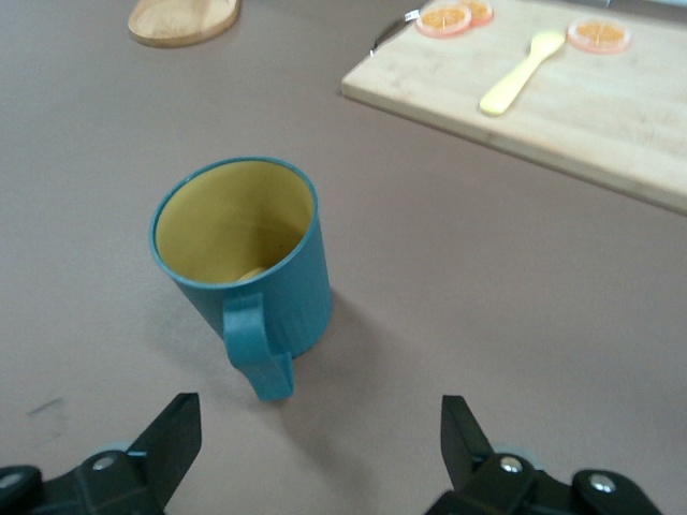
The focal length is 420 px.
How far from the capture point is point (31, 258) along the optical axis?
12.58 inches

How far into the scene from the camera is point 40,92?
459mm

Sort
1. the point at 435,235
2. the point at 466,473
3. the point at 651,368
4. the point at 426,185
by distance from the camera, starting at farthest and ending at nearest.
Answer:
the point at 426,185, the point at 435,235, the point at 651,368, the point at 466,473

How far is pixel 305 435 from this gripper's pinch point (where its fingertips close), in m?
0.075

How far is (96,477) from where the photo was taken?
0.325 feet

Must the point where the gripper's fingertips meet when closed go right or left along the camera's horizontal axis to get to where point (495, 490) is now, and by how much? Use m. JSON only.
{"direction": "right", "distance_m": 0.044}

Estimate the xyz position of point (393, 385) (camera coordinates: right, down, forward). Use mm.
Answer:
(27, 72, 242)

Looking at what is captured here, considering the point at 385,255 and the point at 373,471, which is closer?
the point at 373,471

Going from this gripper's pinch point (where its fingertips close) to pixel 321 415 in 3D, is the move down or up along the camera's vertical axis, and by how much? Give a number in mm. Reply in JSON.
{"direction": "down", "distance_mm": 25}

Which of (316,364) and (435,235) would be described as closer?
(316,364)

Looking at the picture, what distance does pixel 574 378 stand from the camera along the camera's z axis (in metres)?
0.237

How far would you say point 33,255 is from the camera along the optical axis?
0.321 meters

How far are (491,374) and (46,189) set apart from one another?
0.392m

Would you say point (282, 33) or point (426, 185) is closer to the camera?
point (426, 185)

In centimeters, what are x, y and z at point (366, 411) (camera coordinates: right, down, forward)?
(1.1, 8.5, 23.5)

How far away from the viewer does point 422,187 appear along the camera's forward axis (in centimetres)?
33.3

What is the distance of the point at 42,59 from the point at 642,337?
26.47 inches

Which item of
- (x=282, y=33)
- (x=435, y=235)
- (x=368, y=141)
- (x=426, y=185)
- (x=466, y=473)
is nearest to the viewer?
(x=466, y=473)

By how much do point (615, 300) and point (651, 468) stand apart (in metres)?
0.098

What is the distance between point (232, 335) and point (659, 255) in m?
0.284

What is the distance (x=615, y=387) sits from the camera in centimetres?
23.2

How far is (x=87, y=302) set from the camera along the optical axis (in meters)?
0.292

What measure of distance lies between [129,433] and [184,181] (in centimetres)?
14.7

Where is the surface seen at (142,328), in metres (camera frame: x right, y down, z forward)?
(-0.137, 0.045, 0.276)

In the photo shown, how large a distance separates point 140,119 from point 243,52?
0.483 feet

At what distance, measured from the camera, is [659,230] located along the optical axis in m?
0.293

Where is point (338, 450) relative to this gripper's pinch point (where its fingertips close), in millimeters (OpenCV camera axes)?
(6, 39, 60)
